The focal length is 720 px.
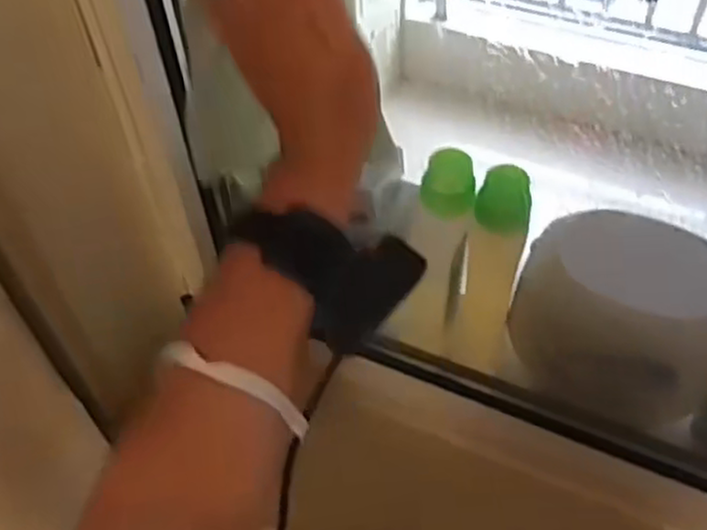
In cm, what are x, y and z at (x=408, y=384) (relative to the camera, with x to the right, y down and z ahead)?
(4.8, 10.4, 62.5)

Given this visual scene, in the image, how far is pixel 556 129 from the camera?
2684 millimetres

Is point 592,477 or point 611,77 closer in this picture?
point 592,477

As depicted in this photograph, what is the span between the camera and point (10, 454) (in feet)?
1.349

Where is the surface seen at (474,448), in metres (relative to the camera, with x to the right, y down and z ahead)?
(0.103, 0.157, 0.614)

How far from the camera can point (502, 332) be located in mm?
593

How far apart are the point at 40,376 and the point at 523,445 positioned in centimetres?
38.4

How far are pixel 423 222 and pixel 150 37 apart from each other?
23.4 centimetres

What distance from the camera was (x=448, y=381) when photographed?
621mm

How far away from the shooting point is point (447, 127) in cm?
284.4

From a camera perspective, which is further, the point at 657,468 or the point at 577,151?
the point at 577,151

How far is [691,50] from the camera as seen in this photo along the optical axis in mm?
2273

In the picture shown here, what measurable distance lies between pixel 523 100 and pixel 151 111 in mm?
2404

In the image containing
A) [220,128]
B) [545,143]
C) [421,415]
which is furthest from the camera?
[545,143]

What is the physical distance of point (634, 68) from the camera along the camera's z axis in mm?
2412

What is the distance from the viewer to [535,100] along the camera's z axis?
2.675 meters

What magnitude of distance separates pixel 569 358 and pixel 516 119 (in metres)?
2.333

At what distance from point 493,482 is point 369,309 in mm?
274

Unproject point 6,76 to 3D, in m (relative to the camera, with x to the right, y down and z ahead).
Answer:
(-0.194, -0.106, 0.412)

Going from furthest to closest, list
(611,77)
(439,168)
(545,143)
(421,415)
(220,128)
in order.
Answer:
(545,143), (611,77), (421,415), (439,168), (220,128)

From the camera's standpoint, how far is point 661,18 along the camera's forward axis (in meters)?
2.268

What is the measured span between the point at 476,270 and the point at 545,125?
2.284m

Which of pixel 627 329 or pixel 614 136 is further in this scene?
pixel 614 136
